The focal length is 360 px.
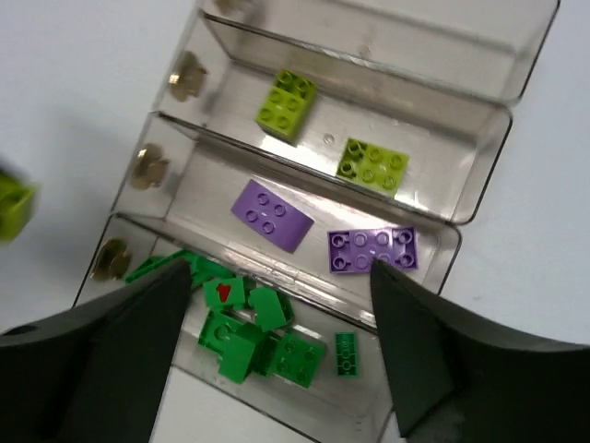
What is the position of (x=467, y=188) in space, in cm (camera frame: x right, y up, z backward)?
(12.9, 2.9, -27.0)

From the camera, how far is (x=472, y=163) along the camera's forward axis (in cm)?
27.5

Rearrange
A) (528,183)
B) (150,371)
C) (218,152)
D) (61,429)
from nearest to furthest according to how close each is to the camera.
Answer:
(61,429) < (150,371) < (528,183) < (218,152)

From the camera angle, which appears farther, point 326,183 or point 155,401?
point 326,183

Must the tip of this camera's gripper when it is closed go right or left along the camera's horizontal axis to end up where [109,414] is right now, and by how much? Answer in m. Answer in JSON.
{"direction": "left", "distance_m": 0.037}

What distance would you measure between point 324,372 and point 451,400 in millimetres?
226

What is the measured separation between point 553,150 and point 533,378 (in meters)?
0.280

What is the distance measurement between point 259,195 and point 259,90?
0.098 metres

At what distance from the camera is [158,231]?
25.8 cm

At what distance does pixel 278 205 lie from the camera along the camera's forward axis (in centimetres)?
27.8

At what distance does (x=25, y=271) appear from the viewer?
0.343 meters

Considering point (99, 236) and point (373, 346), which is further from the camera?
point (99, 236)

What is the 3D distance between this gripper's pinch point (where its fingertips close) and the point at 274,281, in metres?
0.104

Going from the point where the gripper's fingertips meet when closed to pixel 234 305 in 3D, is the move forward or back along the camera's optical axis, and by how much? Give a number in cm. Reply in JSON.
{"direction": "forward", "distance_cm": 12.3}

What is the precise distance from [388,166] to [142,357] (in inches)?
8.49

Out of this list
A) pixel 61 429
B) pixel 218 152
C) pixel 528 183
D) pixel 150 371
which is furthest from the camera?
pixel 218 152

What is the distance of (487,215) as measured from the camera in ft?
0.888

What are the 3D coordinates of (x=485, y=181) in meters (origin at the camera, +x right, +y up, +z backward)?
(0.115, 0.028, -0.217)

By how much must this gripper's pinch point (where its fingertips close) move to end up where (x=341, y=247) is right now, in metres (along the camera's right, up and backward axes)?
(0.041, 0.001, -0.123)

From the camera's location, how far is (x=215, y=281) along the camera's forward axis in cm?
27.2

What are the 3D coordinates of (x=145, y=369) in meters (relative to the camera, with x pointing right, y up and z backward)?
(-0.043, -0.041, -0.103)

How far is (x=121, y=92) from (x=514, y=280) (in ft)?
1.226

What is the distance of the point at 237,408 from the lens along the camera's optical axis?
0.295 metres

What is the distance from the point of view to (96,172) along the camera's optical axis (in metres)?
0.337

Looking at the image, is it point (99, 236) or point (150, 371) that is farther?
point (99, 236)

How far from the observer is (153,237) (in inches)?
12.45

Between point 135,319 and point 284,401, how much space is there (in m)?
0.227
